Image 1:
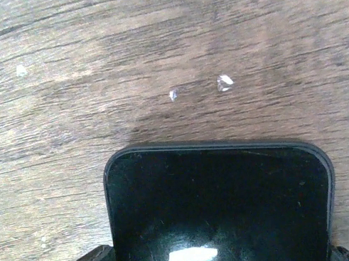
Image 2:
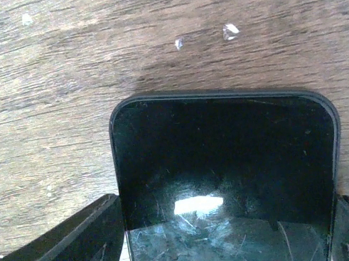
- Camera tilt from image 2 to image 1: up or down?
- Up
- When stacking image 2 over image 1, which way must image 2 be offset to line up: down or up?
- Down
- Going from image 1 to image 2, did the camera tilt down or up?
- Down
